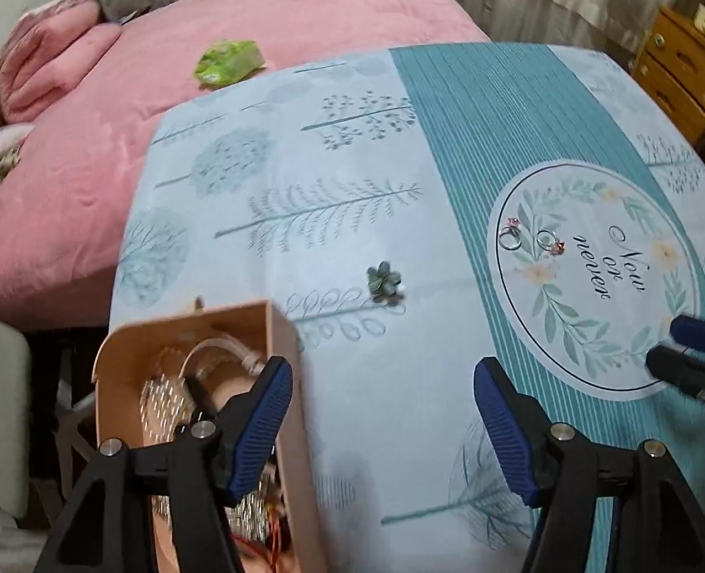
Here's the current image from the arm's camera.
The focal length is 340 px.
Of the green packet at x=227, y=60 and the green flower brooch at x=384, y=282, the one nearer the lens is the green flower brooch.
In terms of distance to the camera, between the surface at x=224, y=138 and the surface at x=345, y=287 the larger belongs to the surface at x=224, y=138.
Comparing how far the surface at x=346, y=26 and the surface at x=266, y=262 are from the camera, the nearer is the surface at x=266, y=262.
